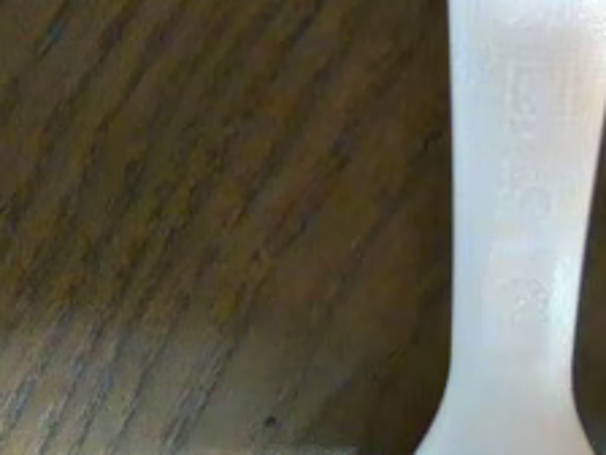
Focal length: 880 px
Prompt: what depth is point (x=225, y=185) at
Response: 8.7 centimeters

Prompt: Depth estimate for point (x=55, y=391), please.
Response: 9.6 centimeters

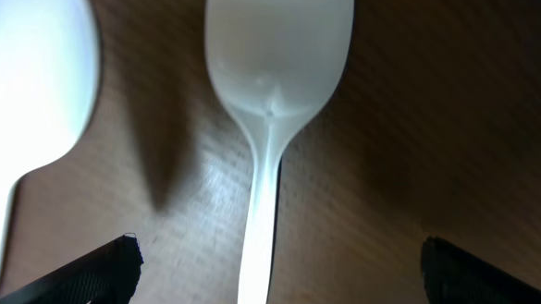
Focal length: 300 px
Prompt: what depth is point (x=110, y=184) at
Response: 10.2 centimeters

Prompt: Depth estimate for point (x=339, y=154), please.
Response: 9.4 centimeters

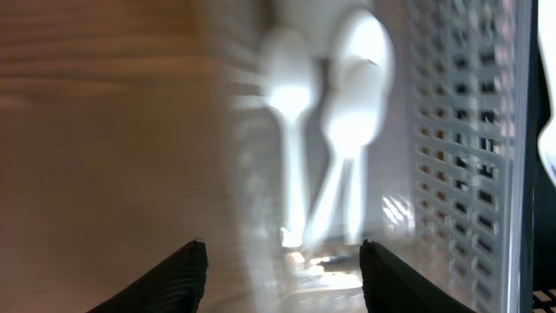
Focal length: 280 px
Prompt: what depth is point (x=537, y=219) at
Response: 21.9 centimeters

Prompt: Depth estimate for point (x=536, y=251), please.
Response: 22.4 centimeters

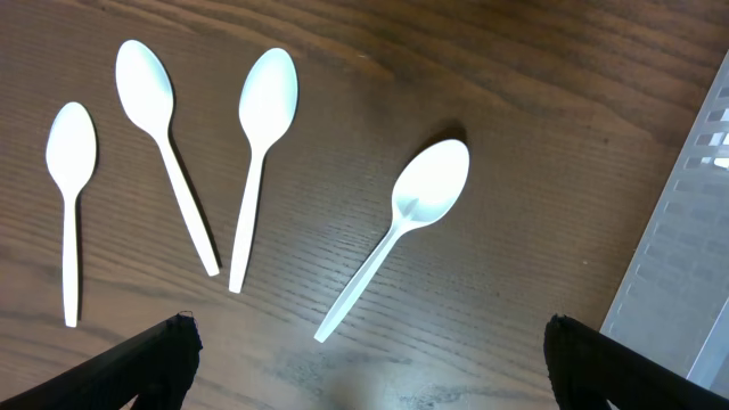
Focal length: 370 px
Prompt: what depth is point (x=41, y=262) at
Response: 28.1 centimeters

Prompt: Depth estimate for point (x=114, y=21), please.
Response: 24.5 centimeters

